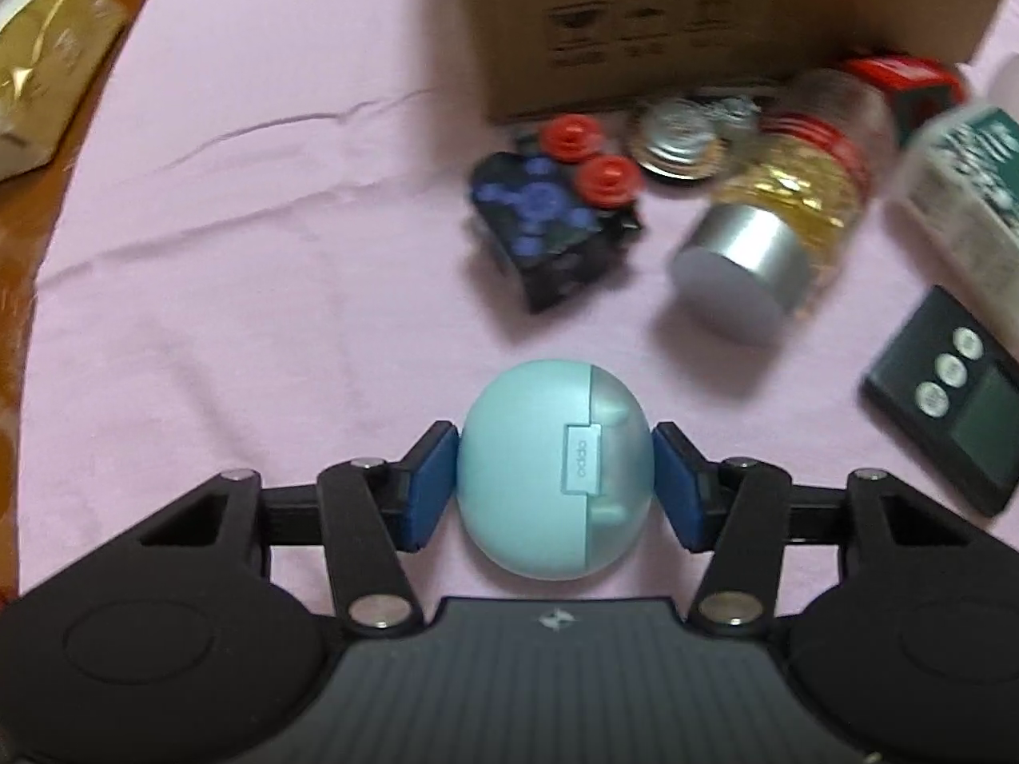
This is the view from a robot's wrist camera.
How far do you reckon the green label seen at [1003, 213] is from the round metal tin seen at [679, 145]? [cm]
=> about 11.6 cm
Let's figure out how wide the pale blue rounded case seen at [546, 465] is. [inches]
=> about 1.9 in
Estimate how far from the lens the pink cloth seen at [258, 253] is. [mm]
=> about 199 mm
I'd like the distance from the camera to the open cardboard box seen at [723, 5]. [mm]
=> about 187 mm
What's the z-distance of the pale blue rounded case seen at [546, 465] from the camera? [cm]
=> about 13.3 cm
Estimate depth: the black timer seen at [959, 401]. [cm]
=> about 15.5 cm
